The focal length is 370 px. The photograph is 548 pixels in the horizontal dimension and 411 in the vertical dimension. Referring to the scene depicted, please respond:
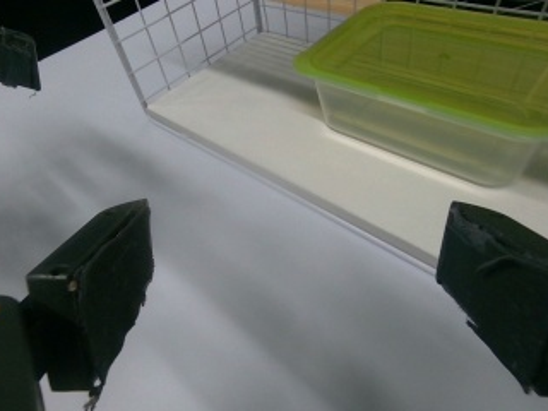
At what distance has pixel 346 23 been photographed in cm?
26.3

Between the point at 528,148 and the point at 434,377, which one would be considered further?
the point at 528,148

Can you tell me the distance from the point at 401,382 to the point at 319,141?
0.508 ft

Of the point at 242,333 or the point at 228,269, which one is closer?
the point at 242,333

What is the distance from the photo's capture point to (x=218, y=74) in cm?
33.4

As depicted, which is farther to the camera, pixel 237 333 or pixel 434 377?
pixel 237 333

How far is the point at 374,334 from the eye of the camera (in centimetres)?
18.1

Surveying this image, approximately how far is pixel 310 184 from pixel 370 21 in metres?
0.134

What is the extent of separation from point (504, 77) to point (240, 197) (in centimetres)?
19.6

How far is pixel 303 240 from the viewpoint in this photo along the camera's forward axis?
222mm

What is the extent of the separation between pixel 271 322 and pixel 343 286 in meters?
0.043

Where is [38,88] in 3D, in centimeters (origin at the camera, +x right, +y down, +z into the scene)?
(-11.5, -5.7, 17.5)

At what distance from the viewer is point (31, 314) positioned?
0.061 metres

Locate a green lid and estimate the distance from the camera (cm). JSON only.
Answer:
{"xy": [459, 69], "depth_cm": 27.4}

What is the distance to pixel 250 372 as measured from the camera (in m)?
0.175

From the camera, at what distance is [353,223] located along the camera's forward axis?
219 millimetres

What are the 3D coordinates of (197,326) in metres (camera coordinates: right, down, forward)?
(-0.040, 0.063, 0.193)

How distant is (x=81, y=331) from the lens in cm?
6.2
